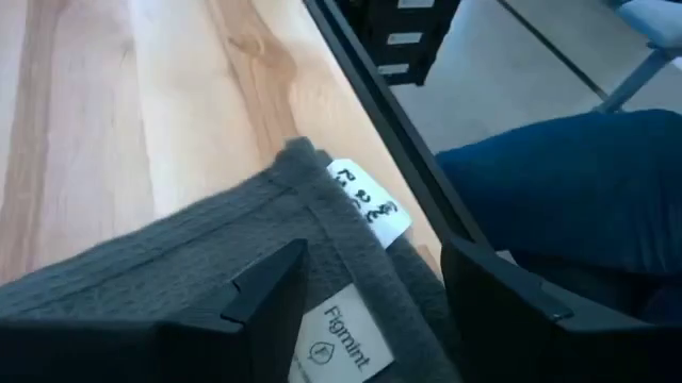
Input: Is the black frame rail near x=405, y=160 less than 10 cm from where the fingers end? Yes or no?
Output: Yes
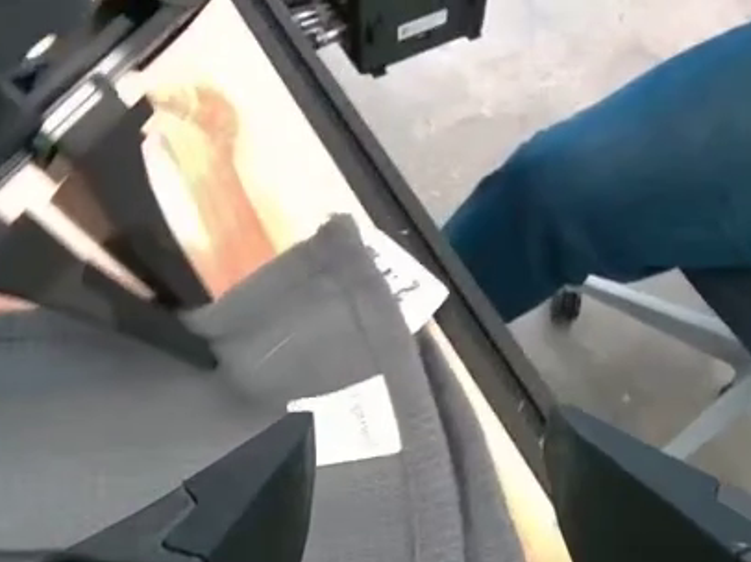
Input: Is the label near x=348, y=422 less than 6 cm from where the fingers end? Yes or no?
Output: No
